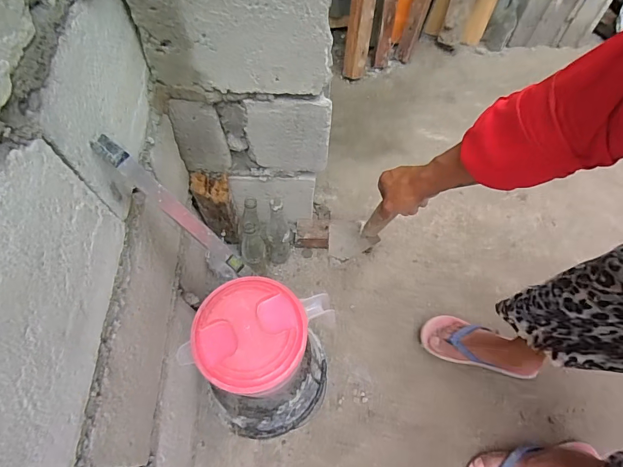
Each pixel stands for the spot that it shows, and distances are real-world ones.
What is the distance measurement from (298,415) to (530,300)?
0.496 m

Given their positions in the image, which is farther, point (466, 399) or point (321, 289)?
point (321, 289)

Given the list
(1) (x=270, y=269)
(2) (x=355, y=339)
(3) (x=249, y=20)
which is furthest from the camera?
(1) (x=270, y=269)

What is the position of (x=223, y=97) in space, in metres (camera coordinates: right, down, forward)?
(-0.154, -0.239, 0.682)

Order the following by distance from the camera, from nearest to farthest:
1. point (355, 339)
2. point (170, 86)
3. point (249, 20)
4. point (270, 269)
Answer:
point (249, 20)
point (170, 86)
point (355, 339)
point (270, 269)

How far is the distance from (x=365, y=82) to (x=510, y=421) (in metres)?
1.115

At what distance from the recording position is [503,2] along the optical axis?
1.363 meters

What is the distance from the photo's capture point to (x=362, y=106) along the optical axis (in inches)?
51.63

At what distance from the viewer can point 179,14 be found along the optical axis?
559mm

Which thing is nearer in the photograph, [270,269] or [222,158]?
[222,158]

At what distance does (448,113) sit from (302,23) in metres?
0.905

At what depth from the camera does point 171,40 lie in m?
0.590

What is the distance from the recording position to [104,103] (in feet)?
1.615

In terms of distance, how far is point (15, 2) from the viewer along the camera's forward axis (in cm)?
33.1

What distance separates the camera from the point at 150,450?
0.589m

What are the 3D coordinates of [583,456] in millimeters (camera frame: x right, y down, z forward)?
(496, 407, 708)

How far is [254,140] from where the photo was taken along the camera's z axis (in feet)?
2.554

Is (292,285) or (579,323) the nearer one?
(579,323)

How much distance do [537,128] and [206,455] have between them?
825mm

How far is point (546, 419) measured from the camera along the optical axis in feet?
2.788

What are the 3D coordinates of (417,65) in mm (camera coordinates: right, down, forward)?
(389, -620, 1428)

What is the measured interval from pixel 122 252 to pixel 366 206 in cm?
73.6

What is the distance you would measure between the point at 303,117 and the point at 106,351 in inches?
19.49
